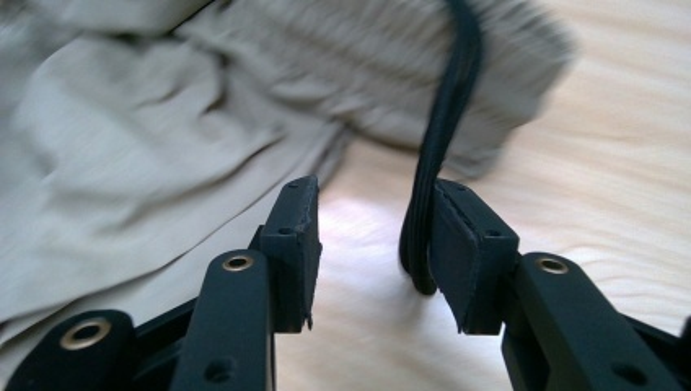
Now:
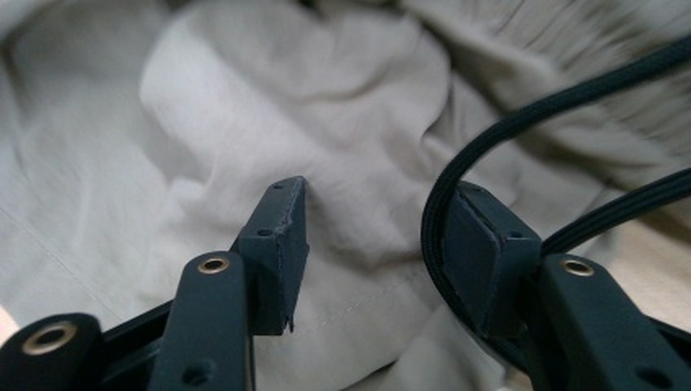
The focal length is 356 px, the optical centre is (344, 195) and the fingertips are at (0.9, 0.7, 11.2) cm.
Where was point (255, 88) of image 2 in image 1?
[95, 106]
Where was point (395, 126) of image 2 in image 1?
[190, 113]
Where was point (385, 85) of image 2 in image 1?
[184, 88]
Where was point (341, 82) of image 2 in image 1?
[156, 91]
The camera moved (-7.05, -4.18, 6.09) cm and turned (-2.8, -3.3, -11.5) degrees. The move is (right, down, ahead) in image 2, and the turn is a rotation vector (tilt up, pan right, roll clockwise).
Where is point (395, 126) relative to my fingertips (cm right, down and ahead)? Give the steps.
Match in image 1: (190, 113)
Lens distortion: small
Without the rotation = (190, 113) rotated by (2.8, 3.3, 11.5) degrees = (232, 70)
Parallax in x = 232 − 395 = -163 px
Pixels from centre = 232 − 344 = -112 px
Depth = (focal length × move right − pixels from centre × move ahead) ÷ parallax = (356 × (-7.05) − (-112) × 6.09) ÷ (-163) = (-2509.8 − (-682.08)) ÷ (-163) = -1827.72 ÷ (-163) = 11.2 cm
Right of the camera = (x − centre x) × depth ÷ focal length = (395 − 344) × 11.2 ÷ 356 = 1.6 cm
Down from the camera = (y − centre y) × depth ÷ focal length = (126 − 195) × 11.2 ÷ 356 = -2.2 cm
Offset = (right, down, depth) − fingertips = (1.6, -2.2, 11.2) − (0.9, 0.7, 11.2) = (0.7, -2.9, 0.0) cm
Would closing now pinch that exact spot? no
